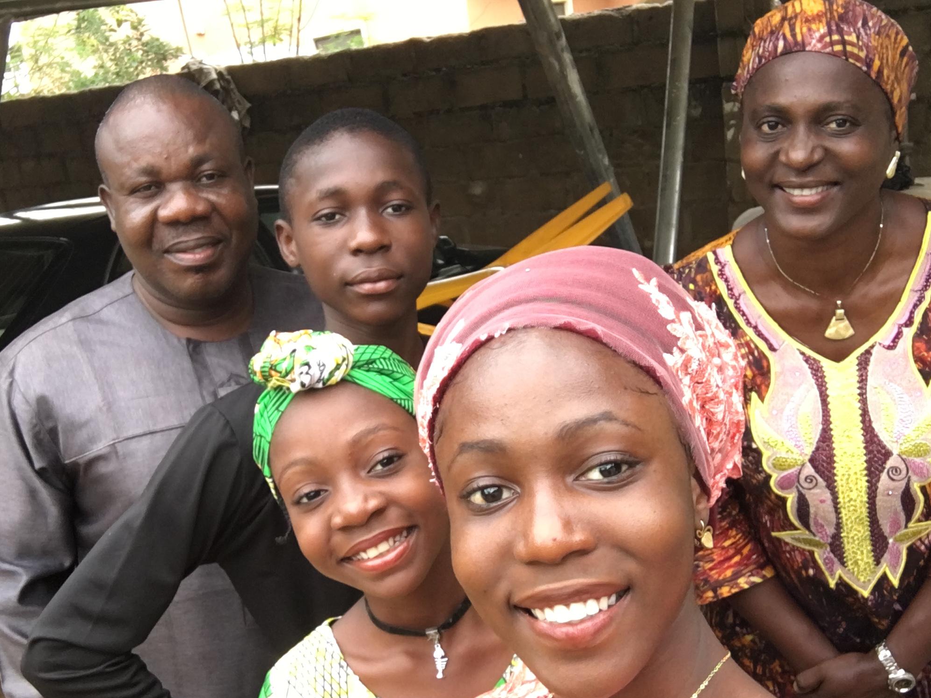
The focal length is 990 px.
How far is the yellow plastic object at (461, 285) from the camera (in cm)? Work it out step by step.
Edge pixels: (423, 290), (501, 270)
Real size ≈ 29.8 cm
Apparent size = √((501 − 423)² + (290 − 270)²) = 81 px
Distance = focal length × real size ÷ apparent size = 990 × 29.8 ÷ 81 = 364.2 cm
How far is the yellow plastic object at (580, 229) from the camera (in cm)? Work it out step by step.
Edge pixels: (535, 254), (626, 194)
Real size ≈ 42.5 cm
Apparent size = √((626 − 535)² + (254 − 194)²) = 109 px
Distance = focal length × real size ÷ apparent size = 990 × 42.5 ÷ 109 = 386.0 cm
